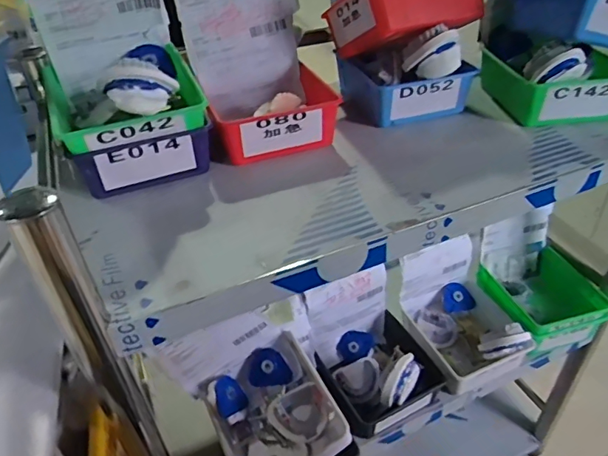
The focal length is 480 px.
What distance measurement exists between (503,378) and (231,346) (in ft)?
1.472

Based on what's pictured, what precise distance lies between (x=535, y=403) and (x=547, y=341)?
385mm

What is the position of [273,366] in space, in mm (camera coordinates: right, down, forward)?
(-43, 197, 691)

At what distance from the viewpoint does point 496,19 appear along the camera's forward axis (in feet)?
2.338

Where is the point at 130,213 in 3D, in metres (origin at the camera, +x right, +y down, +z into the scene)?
(-0.185, -0.015, 0.521)

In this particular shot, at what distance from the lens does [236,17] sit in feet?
2.142

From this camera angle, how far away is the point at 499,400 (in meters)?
1.144

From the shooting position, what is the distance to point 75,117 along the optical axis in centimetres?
58.6

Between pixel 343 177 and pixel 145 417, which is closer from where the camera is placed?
pixel 145 417

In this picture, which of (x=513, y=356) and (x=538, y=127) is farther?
(x=513, y=356)

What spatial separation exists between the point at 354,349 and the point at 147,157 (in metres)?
0.464

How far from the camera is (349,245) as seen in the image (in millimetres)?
466

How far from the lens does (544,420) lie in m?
1.073

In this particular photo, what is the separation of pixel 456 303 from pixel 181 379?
0.475m

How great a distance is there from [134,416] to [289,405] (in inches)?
9.20

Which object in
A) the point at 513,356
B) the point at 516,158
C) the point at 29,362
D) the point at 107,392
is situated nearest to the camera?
the point at 107,392

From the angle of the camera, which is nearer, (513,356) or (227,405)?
(227,405)

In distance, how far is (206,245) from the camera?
47.2 centimetres

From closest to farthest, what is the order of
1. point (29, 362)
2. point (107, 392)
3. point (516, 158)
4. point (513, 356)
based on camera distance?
point (107, 392) < point (29, 362) < point (516, 158) < point (513, 356)

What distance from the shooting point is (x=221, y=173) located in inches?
22.77

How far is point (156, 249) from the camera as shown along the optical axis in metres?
0.469

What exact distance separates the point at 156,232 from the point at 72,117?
21.2cm

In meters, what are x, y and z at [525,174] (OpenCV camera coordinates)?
(0.259, -0.062, 0.554)
